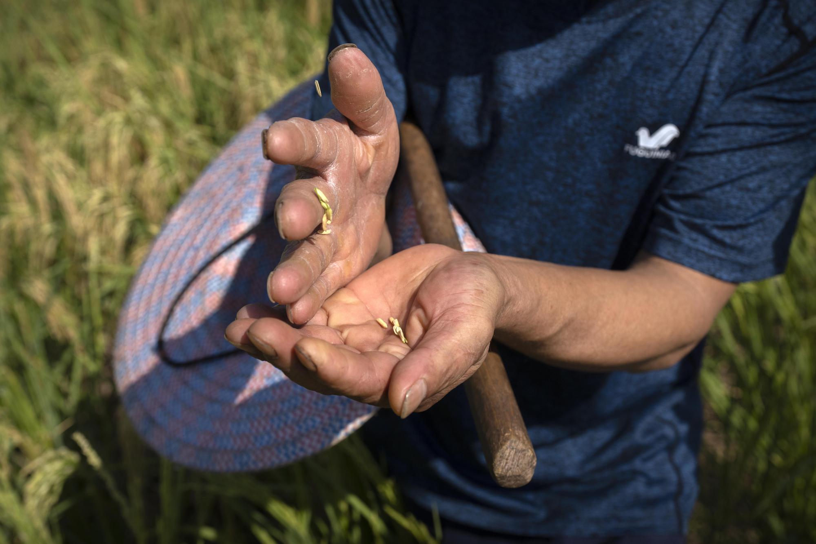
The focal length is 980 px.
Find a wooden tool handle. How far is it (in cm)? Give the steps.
Pixel: (490, 373)
Endpoints: (404, 123), (519, 486)
Size in the image = √((519 − 404)² + (486 − 123)²) = 381 px
True size ≈ 27.1 cm
Depth = focal length × true size / size in the image = 980 × 27.1 / 381 = 69.7 cm
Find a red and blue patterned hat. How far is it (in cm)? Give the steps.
Pixel: (199, 308)
Endpoints: (205, 468), (290, 92)
Size in the image = √((290 − 205)² + (468 − 92)²) = 385 px
True size ≈ 37.3 cm
Depth = focal length × true size / size in the image = 980 × 37.3 / 385 = 94.9 cm
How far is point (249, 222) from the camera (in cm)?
96.5
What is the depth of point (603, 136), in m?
0.84
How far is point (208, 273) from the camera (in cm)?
95.8
